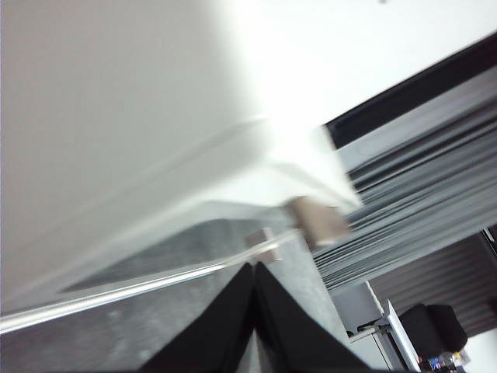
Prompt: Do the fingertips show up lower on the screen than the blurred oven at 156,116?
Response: yes

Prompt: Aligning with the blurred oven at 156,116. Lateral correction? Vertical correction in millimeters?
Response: left 30, up 54

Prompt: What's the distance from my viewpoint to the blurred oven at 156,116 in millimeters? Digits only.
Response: 106

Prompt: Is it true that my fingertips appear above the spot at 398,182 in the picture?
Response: no

